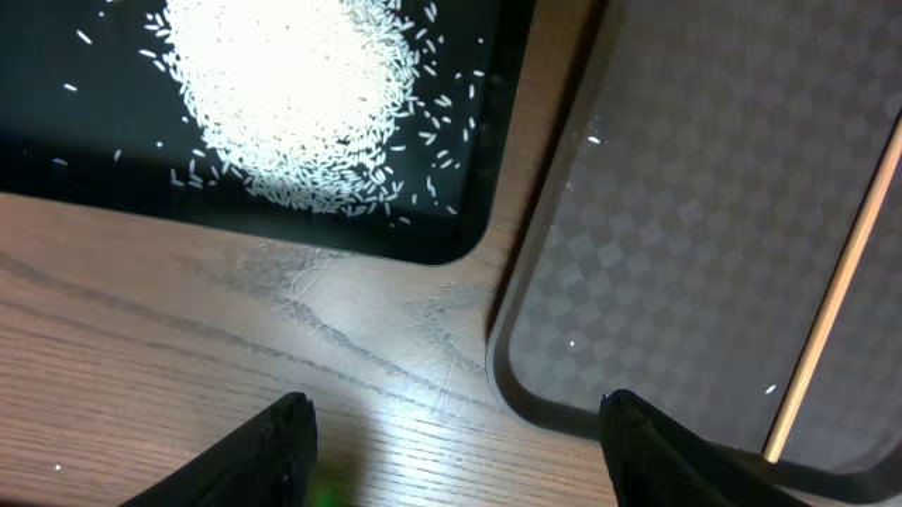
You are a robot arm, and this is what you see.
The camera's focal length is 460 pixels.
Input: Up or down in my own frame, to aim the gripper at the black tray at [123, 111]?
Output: up
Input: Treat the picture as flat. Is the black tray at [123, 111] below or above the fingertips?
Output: above
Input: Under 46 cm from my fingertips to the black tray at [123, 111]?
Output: yes
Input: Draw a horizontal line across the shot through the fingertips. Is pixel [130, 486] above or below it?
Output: below
